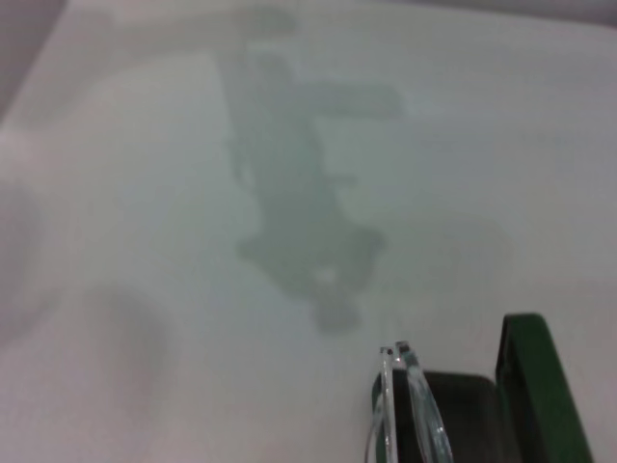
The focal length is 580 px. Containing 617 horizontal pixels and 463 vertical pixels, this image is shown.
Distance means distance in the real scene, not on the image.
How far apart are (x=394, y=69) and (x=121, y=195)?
0.881 ft

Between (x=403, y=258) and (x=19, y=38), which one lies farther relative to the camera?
(x=19, y=38)

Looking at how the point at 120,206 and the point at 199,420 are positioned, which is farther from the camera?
the point at 120,206

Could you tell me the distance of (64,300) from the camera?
320 millimetres

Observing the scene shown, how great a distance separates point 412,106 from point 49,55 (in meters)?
0.29

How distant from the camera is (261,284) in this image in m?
0.35

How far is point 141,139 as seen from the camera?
1.347 ft

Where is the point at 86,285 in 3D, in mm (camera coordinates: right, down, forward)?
(-128, 29, 328)

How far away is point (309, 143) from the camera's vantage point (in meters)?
0.43

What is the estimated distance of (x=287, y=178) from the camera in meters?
0.41

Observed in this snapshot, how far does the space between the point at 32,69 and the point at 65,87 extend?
3.3 cm

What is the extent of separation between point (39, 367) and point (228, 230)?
131 mm

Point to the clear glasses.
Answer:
[411, 405]

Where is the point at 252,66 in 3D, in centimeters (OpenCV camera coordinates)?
(-5.3, -14.0, 49.0)

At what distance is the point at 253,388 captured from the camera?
30.3cm

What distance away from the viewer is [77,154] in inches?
15.45

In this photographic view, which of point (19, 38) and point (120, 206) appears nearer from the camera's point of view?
point (120, 206)

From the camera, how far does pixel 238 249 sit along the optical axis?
0.36 m
